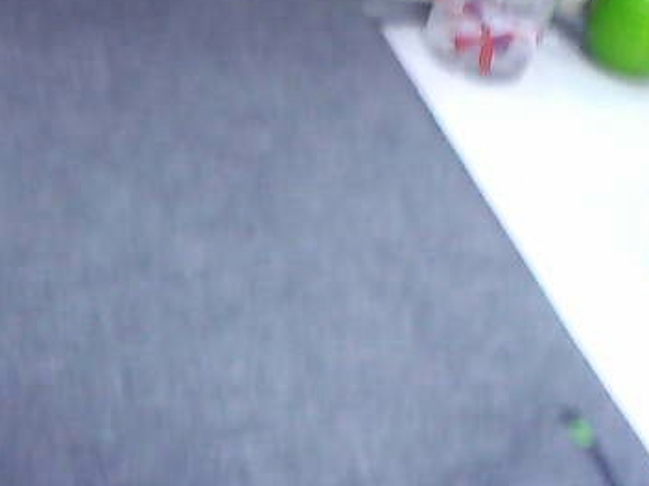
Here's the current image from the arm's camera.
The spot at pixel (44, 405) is 0.018 m above the table.
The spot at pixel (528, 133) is 0.000 m above the table.
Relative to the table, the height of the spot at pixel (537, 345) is 0.020 m.
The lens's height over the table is 0.244 m.
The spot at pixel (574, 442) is 0.025 m above the table.
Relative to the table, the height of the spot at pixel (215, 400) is 0.019 m.
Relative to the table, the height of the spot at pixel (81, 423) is 0.019 m.
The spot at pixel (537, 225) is 0.000 m above the table.
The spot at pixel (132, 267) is 0.018 m above the table.
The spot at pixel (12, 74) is 0.016 m above the table.
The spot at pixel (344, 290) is 0.020 m above the table.
